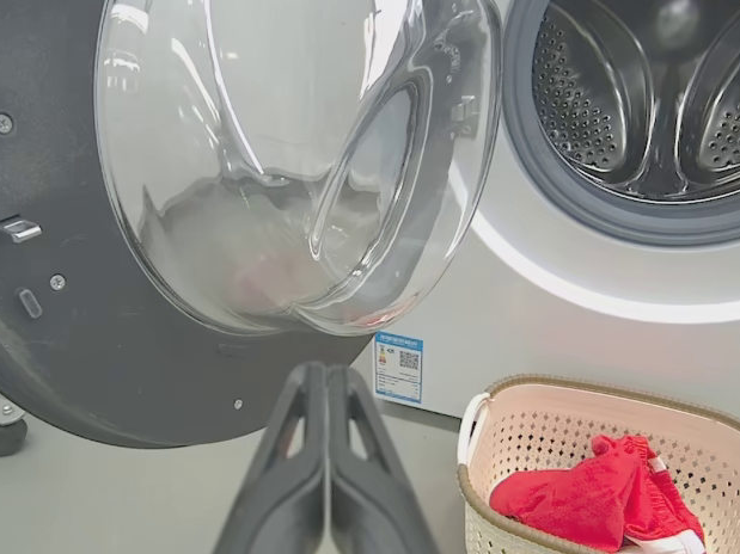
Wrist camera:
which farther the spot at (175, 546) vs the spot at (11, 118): the spot at (175, 546)
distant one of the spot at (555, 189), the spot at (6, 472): the spot at (6, 472)
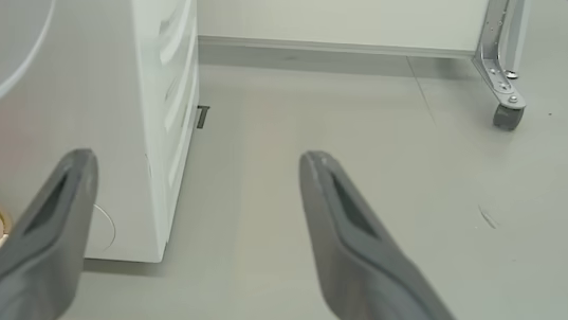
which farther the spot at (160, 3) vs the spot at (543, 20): the spot at (543, 20)
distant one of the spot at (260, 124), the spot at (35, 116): the spot at (260, 124)
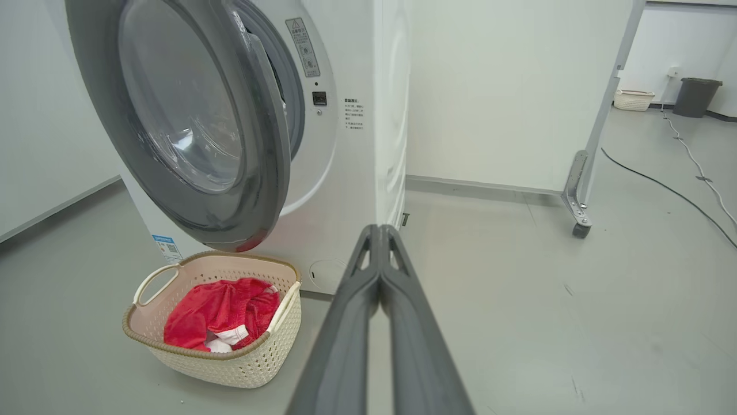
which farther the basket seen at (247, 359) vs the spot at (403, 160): the spot at (403, 160)
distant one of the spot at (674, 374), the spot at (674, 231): the spot at (674, 231)
